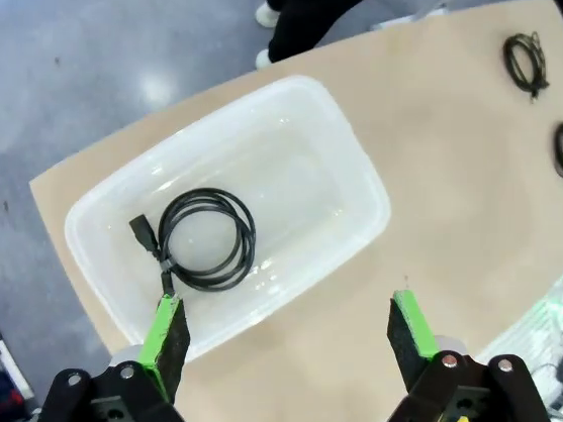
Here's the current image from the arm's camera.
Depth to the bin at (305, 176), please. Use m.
0.503
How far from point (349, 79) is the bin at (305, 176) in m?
0.167
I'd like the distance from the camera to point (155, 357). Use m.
0.104
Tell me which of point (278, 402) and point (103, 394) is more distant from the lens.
point (278, 402)
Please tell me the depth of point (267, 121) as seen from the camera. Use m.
0.477
